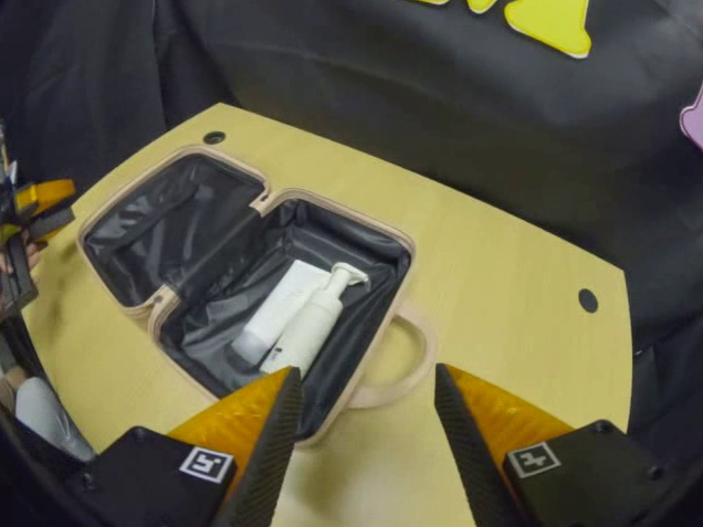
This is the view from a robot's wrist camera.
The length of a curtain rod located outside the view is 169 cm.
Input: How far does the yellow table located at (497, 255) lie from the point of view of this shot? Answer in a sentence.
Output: Looking through the camera, the yellow table located at (497, 255) is about 0.545m away.
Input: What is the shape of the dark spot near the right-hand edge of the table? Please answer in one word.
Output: Oval
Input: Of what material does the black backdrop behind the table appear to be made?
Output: Dark fabric
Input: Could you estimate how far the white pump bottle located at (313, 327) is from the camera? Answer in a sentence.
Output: The white pump bottle located at (313, 327) lies at roughly 0.409m from the camera.
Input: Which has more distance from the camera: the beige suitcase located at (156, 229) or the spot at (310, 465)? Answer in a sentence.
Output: As for the spot at (310, 465) and the beige suitcase located at (156, 229), the farther away is the beige suitcase located at (156, 229).
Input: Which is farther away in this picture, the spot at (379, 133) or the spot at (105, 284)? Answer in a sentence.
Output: Of the spot at (379, 133) and the spot at (105, 284), the one sitting further away is the spot at (379, 133).
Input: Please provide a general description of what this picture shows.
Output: A gripper with two jaws faces an open case holding two white containers on a light wooden-looking table, with dark fabric hanging behind it.
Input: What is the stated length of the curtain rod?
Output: 169 cm
